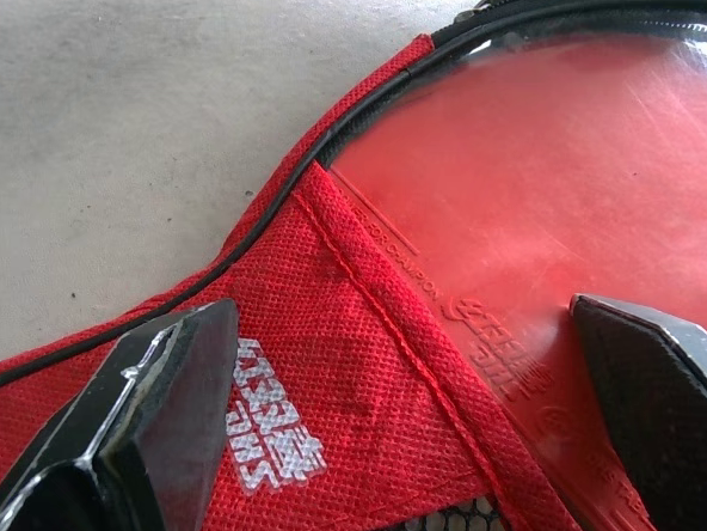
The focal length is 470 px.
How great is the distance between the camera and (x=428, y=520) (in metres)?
0.082

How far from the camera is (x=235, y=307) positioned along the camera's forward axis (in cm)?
10.0

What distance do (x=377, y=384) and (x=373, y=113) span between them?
0.070m

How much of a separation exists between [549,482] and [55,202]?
13.8cm

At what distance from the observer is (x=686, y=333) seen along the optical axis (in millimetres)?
70

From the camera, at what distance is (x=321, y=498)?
0.083 m

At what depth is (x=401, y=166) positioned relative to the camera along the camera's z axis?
11.6 centimetres

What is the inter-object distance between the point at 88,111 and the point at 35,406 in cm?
9.0

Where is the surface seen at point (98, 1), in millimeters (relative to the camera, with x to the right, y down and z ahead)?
(-90, -93, 163)

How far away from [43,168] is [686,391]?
0.514ft

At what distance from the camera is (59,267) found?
0.121m

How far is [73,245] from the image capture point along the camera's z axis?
0.123 meters

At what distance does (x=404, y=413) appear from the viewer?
0.289 ft

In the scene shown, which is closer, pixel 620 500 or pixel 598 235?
pixel 620 500

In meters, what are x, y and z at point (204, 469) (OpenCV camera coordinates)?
(-0.024, 0.033, 0.075)

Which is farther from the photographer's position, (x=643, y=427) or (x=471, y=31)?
(x=471, y=31)

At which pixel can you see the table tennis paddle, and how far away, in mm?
(546, 208), 113 mm

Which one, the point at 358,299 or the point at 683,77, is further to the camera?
the point at 683,77

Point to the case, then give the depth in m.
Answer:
(332, 340), 0.097 m
